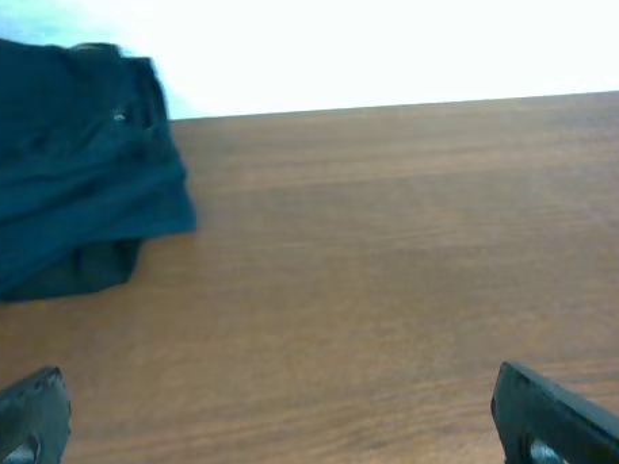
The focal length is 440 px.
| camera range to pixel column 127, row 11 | 46.5 cm. |
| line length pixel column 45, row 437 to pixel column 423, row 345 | 31.8 cm. |
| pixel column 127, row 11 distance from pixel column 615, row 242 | 56.1 cm. |
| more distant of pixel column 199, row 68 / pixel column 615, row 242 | Pixel column 199, row 68. |
